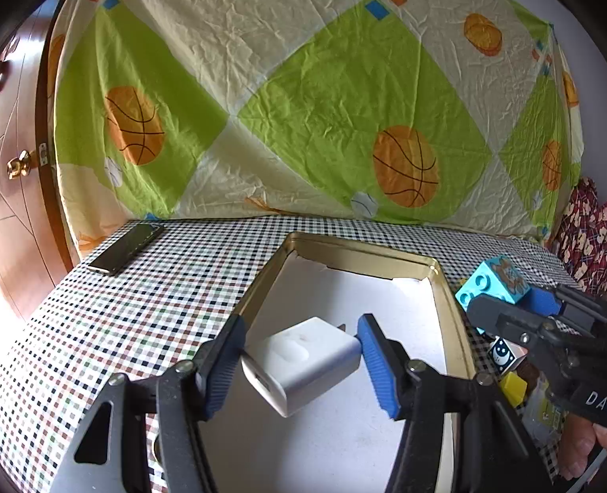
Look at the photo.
### From this vantage point, how far off is the spot at (446, 386) in inches?
2.5

### Check: the spot at (290, 193) nearer than 30 in to camera?
yes

### Which object, the spot at (272, 339) or the spot at (378, 265), has more distance to the camera?
spot at (378, 265)

### How far is it from the spot at (158, 341) over to the spot at (288, 420) in inches?
5.8

